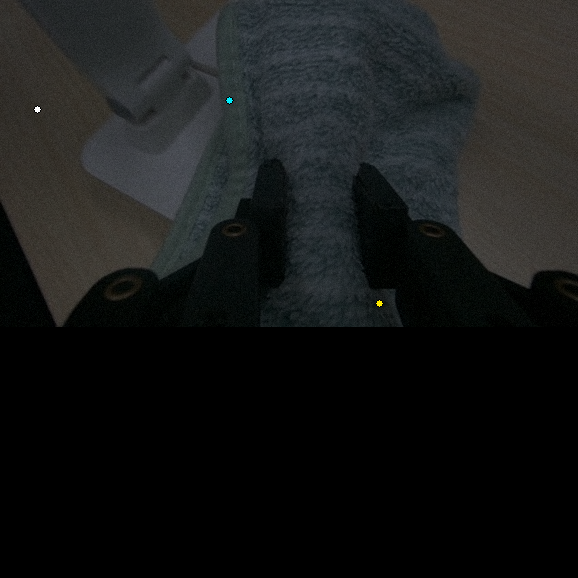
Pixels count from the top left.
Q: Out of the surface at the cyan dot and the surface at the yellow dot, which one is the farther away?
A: surface at the cyan dot
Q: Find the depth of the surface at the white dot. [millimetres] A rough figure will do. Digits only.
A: 174
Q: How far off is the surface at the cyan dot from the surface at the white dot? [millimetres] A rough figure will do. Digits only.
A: 141
